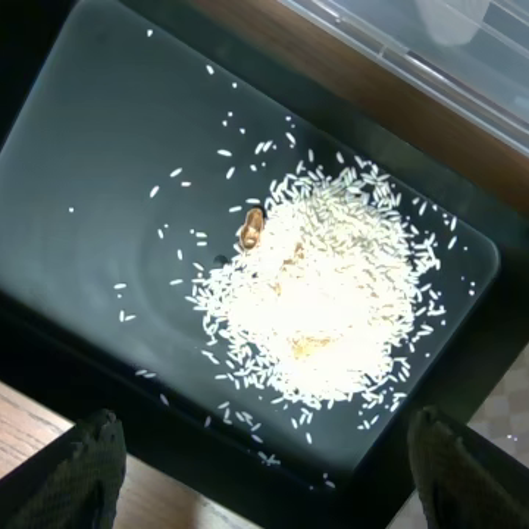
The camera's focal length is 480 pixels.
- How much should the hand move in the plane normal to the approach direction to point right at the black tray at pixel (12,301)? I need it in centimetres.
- Shift 13.3 centimetres to the left and 5.7 centimetres down.
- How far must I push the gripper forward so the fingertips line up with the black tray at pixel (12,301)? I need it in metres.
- Approx. 0.148 metres.
